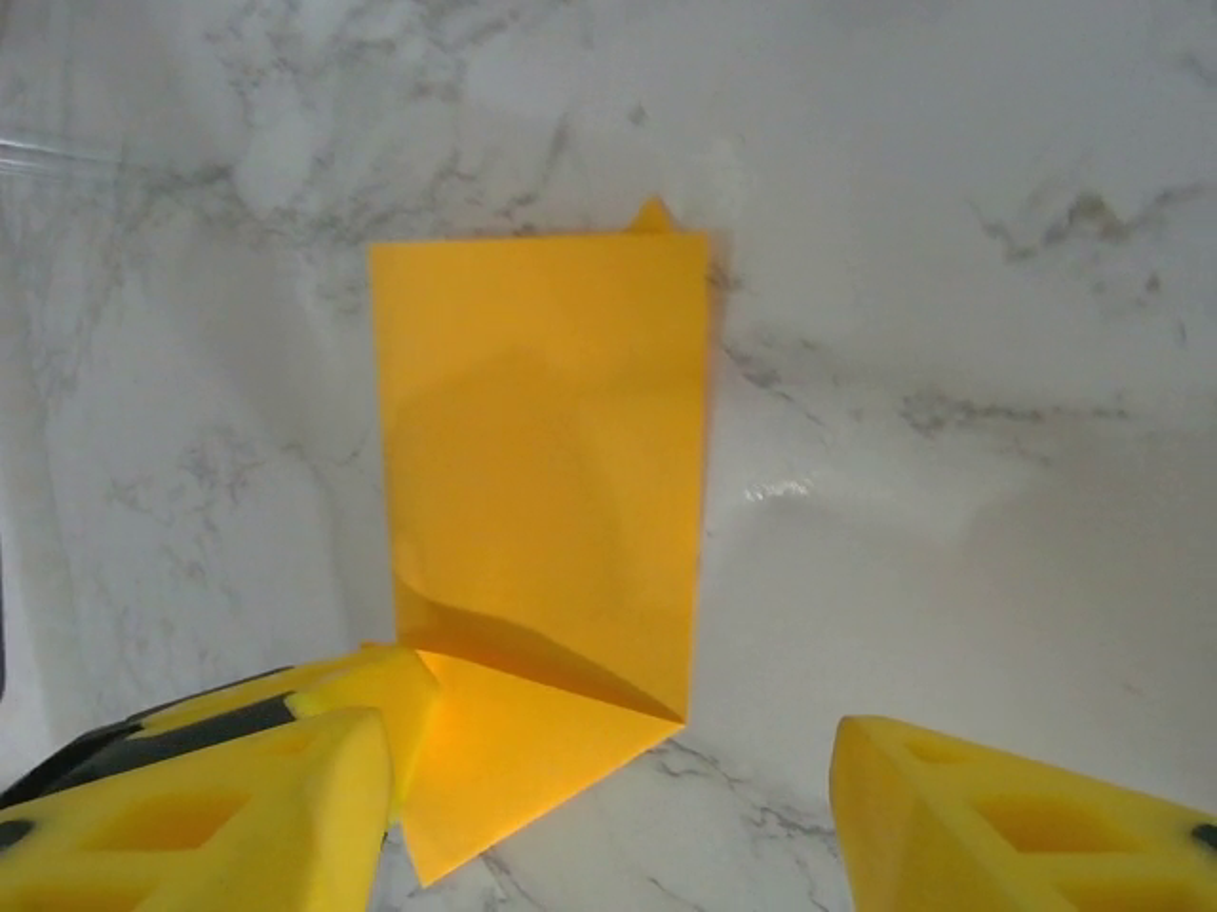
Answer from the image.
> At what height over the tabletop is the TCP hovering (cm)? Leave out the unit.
5.6
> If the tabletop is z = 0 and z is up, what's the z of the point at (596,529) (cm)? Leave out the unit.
0.0
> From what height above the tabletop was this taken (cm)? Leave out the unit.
12.0
